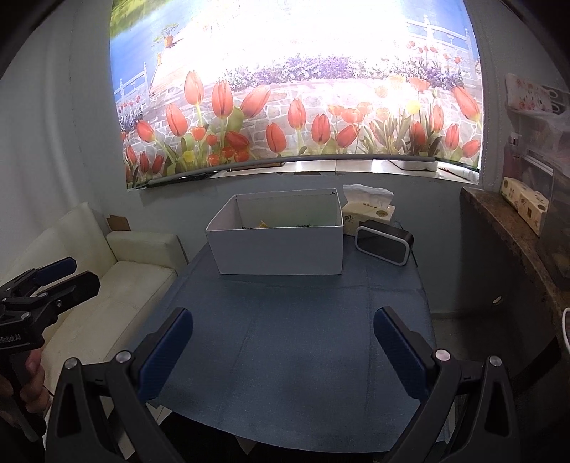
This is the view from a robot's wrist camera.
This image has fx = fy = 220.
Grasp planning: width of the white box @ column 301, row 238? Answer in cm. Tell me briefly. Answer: In reality, the white box @ column 301, row 238 is 28.1 centimeters wide.
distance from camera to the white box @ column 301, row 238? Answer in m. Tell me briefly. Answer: The white box @ column 301, row 238 is at a depth of 0.424 meters.
